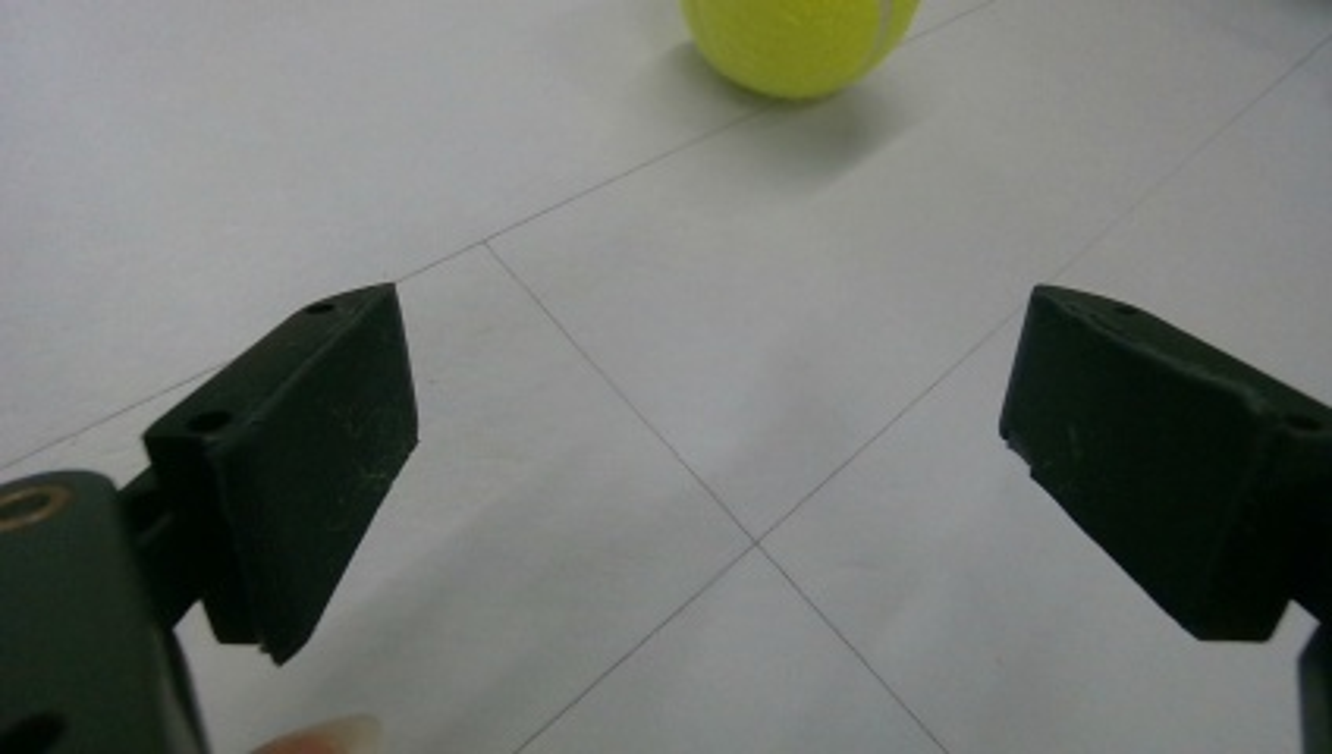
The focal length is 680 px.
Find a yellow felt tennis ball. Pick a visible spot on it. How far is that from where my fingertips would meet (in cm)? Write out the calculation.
Where the fingertips would meet: pixel (695, 347), depth ≈ 10.8 cm
Yellow felt tennis ball: pixel (793, 48), depth ≈ 17.1 cm
Forward = object depth − fingertip depth = 17.1 − 10.8 = 6.3 cm
Right of the fingertips ≈ 2.7 cm
Down from the fingertips ≈ -7.8 cm
Straight-line distance = √(forward² + right² + down²) = √(6.3² + 2.7² + (-7.8)²) = 10.4 cm
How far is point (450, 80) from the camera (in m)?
0.189
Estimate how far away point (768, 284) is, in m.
0.163
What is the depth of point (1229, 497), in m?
0.065
